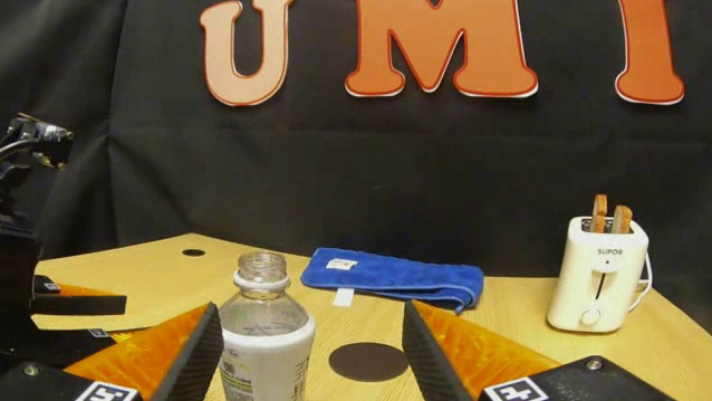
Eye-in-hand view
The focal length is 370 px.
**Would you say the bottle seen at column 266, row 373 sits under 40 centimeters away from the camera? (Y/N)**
Y.

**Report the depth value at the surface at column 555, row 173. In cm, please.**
52.3 centimeters.

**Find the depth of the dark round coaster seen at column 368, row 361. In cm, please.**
38.1 centimeters.

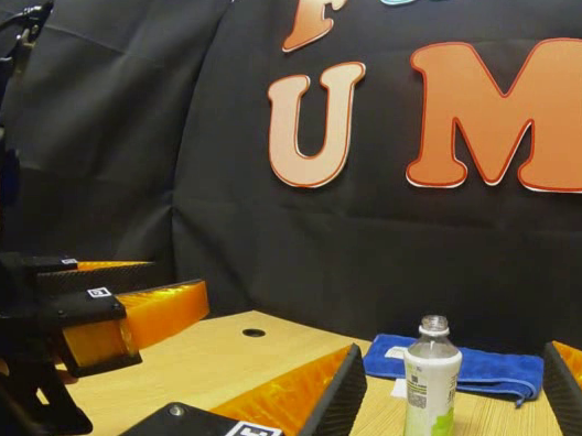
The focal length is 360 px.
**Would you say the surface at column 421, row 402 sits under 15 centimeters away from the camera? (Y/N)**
N.

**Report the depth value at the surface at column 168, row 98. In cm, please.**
96.4 centimeters.

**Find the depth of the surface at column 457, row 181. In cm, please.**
51.0 centimeters.

